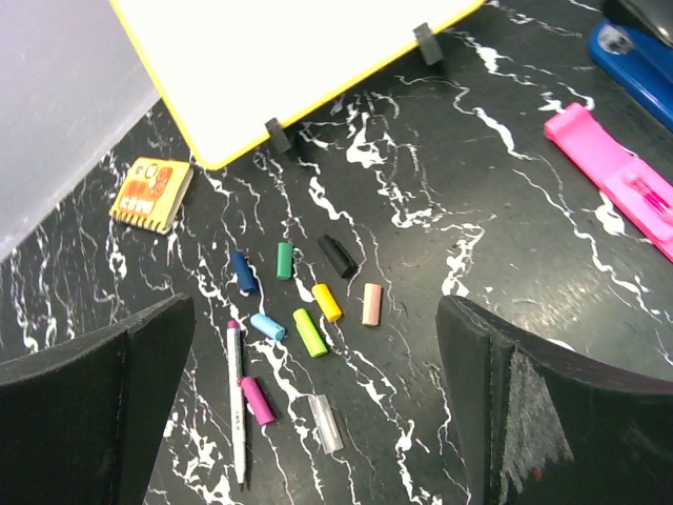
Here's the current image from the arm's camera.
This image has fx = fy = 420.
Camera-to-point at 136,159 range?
52.3 centimeters.

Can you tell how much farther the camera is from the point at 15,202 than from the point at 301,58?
22.3 centimeters.

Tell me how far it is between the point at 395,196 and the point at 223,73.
19.8 centimeters.

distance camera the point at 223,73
37.7 centimeters.

